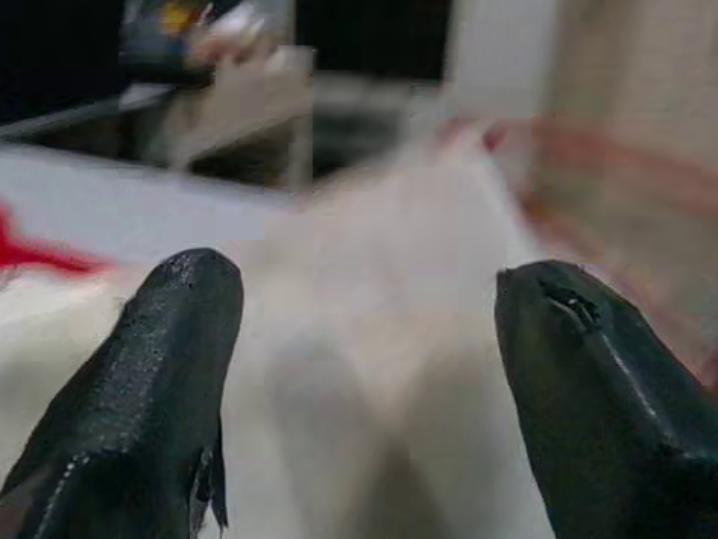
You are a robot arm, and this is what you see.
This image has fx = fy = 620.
**Question:** How much distance separates the camera from the garment located at [343, 375]?
**Answer:** 4.5 inches

**Question:** How much distance separates the camera from pixel [670, 360]?
**Answer:** 2.7 inches

**Question:** How much distance separates the camera from pixel [310, 281]?
**Answer:** 5.2 inches

**Question:** How much distance separates the camera from pixel [362, 384]?
**Answer:** 4.4 inches

**Question:** How much distance separates the camera from pixel [43, 442]?
**Answer:** 2.2 inches

**Question:** How much distance separates the camera from pixel [469, 421]?
**Answer:** 4.1 inches

**Question:** From the camera's point of view, which is nearer: pixel [530, 274] or pixel [492, 295]?
**Answer:** pixel [530, 274]

